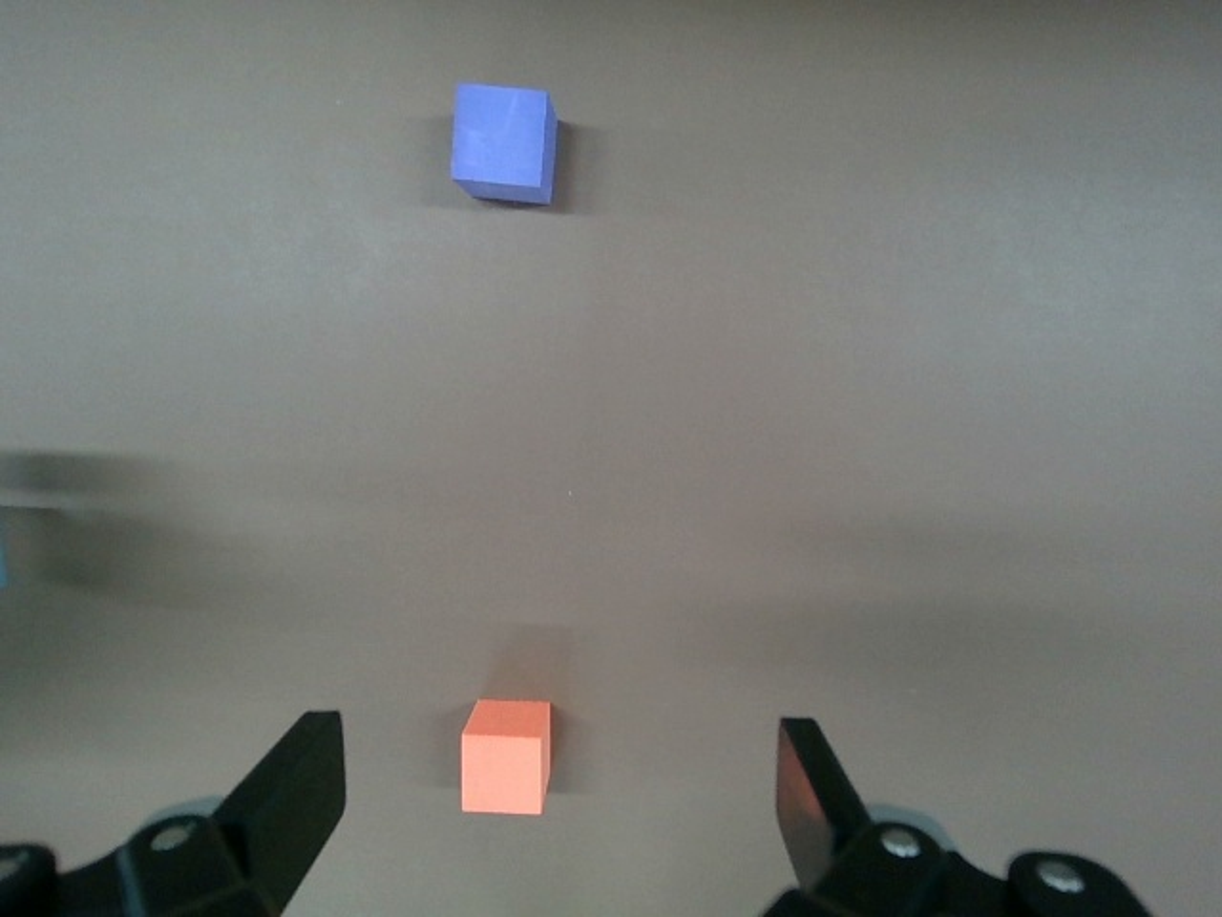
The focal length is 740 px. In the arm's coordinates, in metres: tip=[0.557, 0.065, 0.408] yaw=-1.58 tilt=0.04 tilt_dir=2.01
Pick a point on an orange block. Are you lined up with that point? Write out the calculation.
Orange block: at (506, 734)
Spot straight below the gripper: (613, 469)
Gap right in the image ≈ -0.081 m
Gap up in the image ≈ -0.195 m
Image right, in the arm's axes = (cos(yaw), sin(yaw)) = (cos(-1.58), sin(-1.58)) = (-0.009, -1.000)
Image up, in the arm's axes = (-sin(yaw), cos(yaw)) = (1.000, -0.009)
Move = gap right × image right + gap up × image up = -0.081 × (-0.009, -1.000) + (-0.195) × (1.000, -0.009) = (-0.194, 0.083) m
Goal = tip + move = (0.557, 0.065) + (-0.194, 0.083) = (0.363, 0.148) m
Distance to move = √((-0.194)² + 0.083²) = 0.211 m
Lined up (within 0.02 m)? 0.211 ≥ 0.02, so no
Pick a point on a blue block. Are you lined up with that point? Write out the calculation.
Blue block: at (503, 161)
Spot straight below the gripper: (613, 469)
Gap right in the image ≈ -0.068 m
Gap up in the image ≈ 0.212 m
Image right, in the arm's axes = (cos(yaw), sin(yaw)) = (cos(-1.58), sin(-1.58)) = (-0.009, -1.000)
Image up, in the arm's axes = (-sin(yaw), cos(yaw)) = (1.000, -0.009)
Move = gap right × image right + gap up × image up = -0.068 × (-0.009, -1.000) + 0.212 × (1.000, -0.009) = (0.213, 0.066) m
Goal = tip + move = (0.557, 0.065) + (0.213, 0.066) = (0.770, 0.131) m
Distance to move = √(0.213² + 0.066²) = 0.223 m
Lined up (within 0.02 m)? 0.223 ≥ 0.02, so no
